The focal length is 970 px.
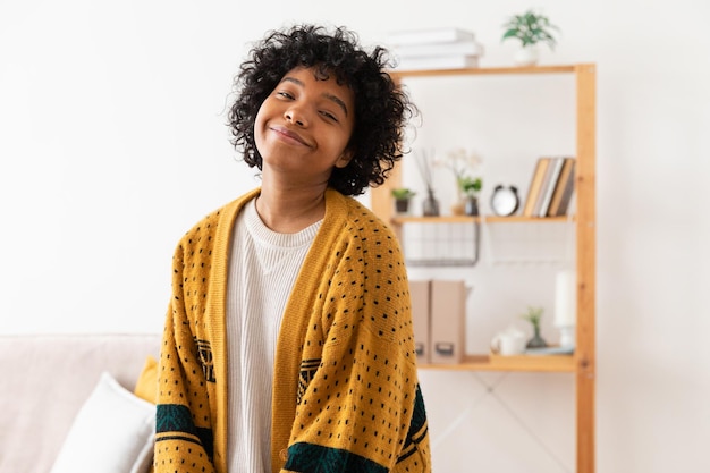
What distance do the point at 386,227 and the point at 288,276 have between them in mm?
178

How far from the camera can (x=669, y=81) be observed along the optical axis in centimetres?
325

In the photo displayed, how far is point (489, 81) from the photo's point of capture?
338 cm

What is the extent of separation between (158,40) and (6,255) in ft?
3.31

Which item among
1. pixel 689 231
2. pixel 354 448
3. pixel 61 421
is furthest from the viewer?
pixel 689 231

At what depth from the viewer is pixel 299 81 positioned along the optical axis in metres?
1.53

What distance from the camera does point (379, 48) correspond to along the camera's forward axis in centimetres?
160

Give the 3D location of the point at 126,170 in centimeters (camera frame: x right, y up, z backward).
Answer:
(-85, 25, -361)

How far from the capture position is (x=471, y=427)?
3400 mm

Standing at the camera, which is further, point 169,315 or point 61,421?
point 61,421

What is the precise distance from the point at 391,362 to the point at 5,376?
168 cm

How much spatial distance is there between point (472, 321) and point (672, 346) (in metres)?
0.67

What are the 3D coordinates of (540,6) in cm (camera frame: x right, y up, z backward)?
(64, 79, -332)

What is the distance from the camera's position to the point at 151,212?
360 centimetres

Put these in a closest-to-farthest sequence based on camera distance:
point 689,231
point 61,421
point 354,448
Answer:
1. point 354,448
2. point 61,421
3. point 689,231

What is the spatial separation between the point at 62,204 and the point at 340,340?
98.1 inches

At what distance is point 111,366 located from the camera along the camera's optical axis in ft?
8.95

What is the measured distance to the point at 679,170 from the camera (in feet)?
10.7

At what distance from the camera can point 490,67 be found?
3266 millimetres

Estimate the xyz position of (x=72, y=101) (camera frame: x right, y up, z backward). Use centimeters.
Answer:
(-107, 51, -364)

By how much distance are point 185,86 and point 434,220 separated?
3.61 ft

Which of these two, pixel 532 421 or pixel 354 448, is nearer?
pixel 354 448
